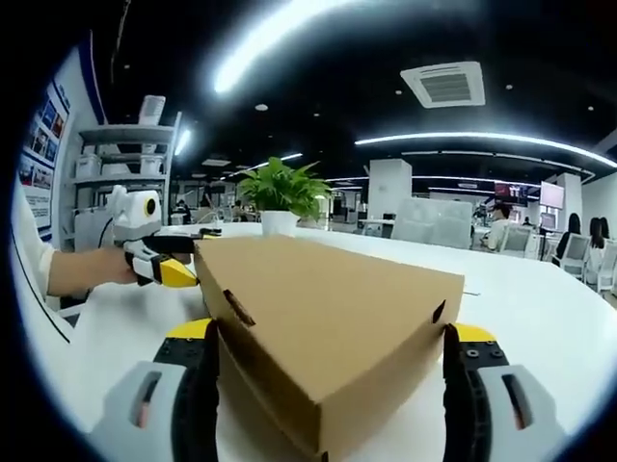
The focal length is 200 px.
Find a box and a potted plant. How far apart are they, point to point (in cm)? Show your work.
Box: pixel (331, 331), depth ≈ 7.9 cm
Potted plant: pixel (283, 192), depth ≈ 71.8 cm
Offset in the image plane ≈ 24.2 cm
Depth offset = 71.8 - 7.9 = 63.9 cm
Distance = sqrt(offset in the image plane^2 + depth offset^2) = sqrt(24.2^2 + 63.9^2) = 68.3 cm
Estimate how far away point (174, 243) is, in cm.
25.3
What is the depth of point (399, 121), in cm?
293.3
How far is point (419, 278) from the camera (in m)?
0.13
